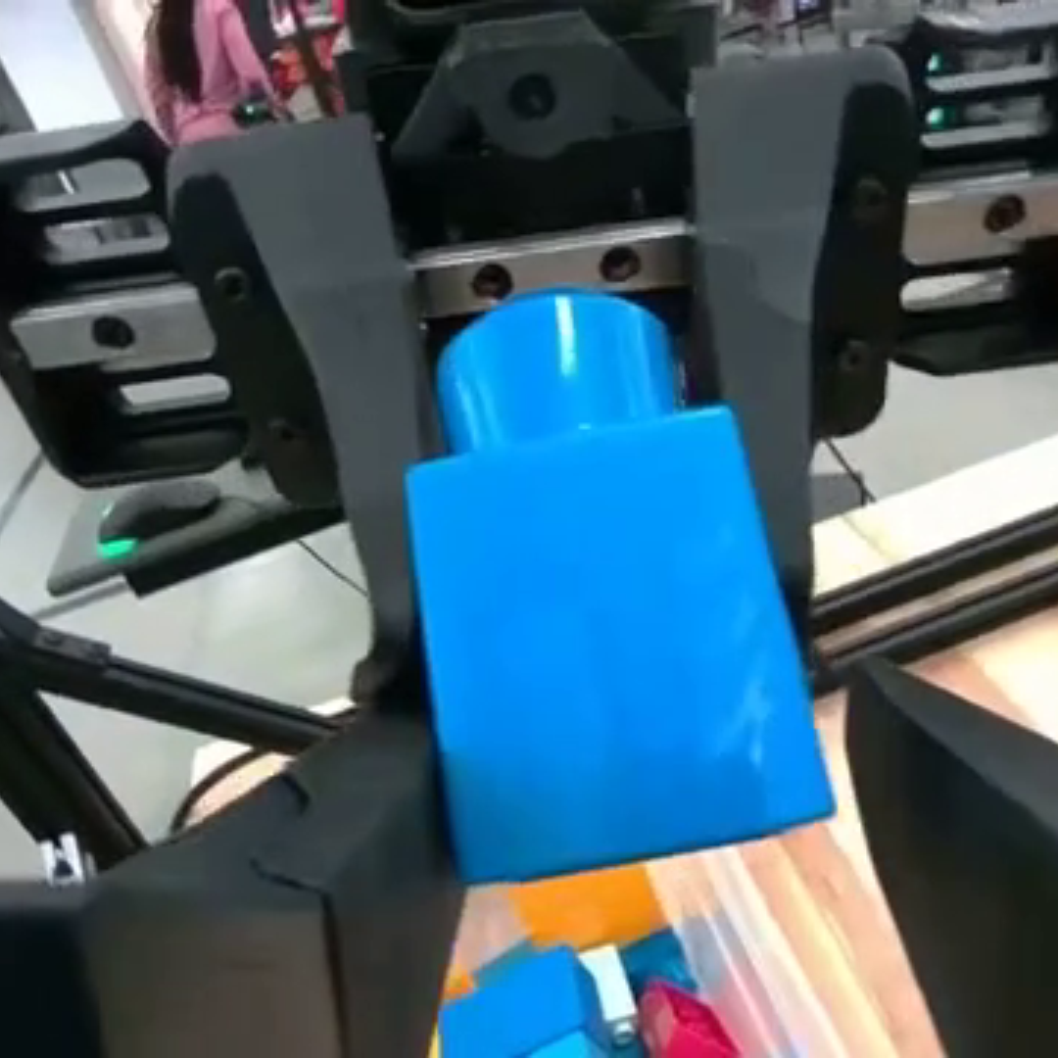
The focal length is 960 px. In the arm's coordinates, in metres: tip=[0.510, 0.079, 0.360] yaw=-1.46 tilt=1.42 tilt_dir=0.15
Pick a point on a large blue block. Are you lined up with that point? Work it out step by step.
Large blue block: pixel (627, 745)
Where the gripper would land if it went straight down: (671, 697)
Error right in the picture ≈ -0.003 m
Error up in the picture ≈ -0.023 m
Picture right, in the arm's axes = (cos(yaw), sin(yaw)) = (cos(-1.46), sin(-1.46)) = (0.111, -0.994)
Picture up, in the arm's axes = (-sin(yaw), cos(yaw)) = (0.994, 0.111)
Move = error right × picture right + error up × picture up = -0.003 × (0.111, -0.994) + (-0.023) × (0.994, 0.111) = (-0.023, 0.000) m
Target = tip + move = (0.510, 0.079) + (-0.023, 0.000) = (0.487, 0.079) m
Distance to move = √((-0.023)² + 0.000²) = 0.023 m
Lined up (within 0.02 m)? 0.023 ≥ 0.02, so no
